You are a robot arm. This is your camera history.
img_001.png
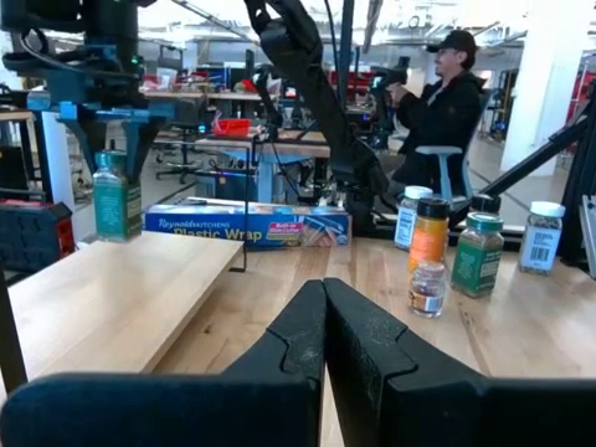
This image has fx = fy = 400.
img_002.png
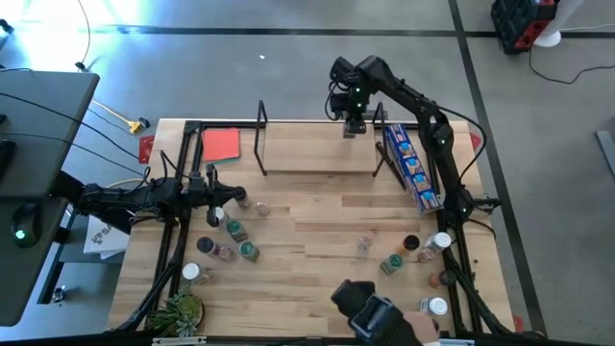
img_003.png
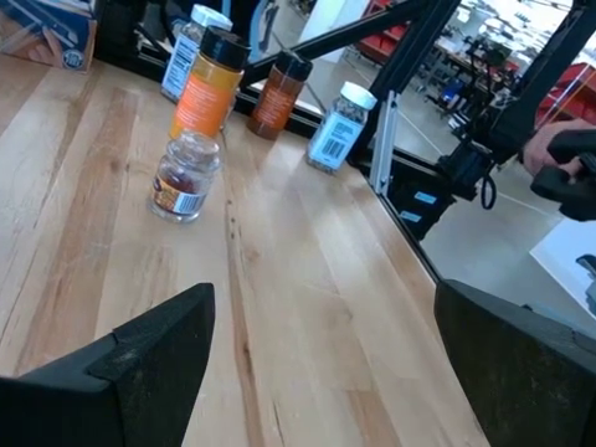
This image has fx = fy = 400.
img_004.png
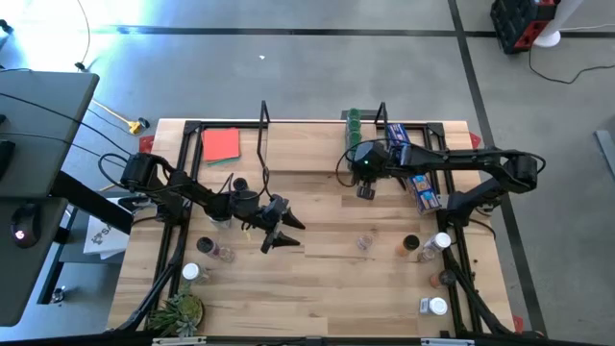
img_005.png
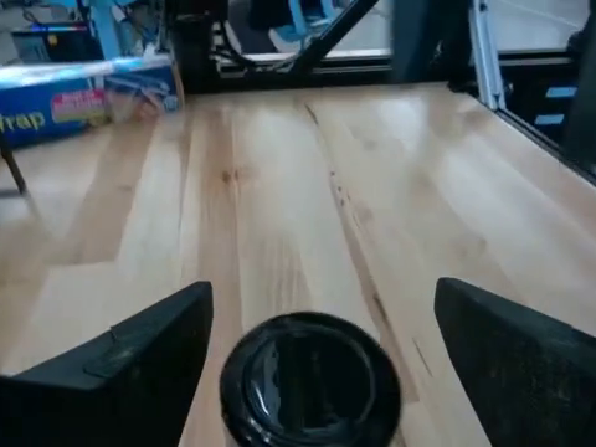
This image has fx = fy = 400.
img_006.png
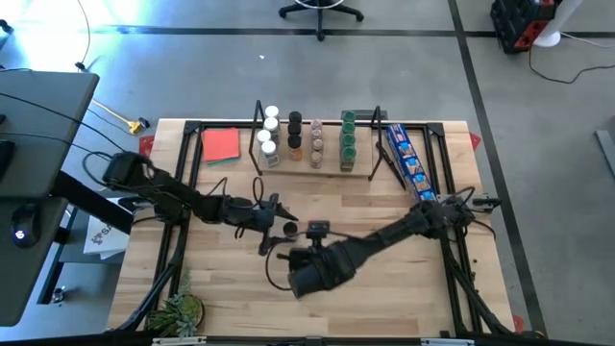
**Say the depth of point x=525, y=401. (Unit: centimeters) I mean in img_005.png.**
7.3 centimetres

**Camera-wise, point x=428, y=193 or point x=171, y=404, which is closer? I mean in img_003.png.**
point x=171, y=404

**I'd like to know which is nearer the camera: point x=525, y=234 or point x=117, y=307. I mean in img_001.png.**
point x=117, y=307

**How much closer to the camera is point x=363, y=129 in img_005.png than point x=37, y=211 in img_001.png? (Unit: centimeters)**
172.8 centimetres

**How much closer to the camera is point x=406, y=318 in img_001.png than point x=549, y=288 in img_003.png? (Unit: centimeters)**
212.8 centimetres

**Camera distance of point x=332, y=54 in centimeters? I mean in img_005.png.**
56.7 centimetres

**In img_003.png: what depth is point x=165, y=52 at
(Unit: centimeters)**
50.2 centimetres

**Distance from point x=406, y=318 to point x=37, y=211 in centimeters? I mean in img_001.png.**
233.3 centimetres

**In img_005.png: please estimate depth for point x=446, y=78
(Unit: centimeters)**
57.3 centimetres

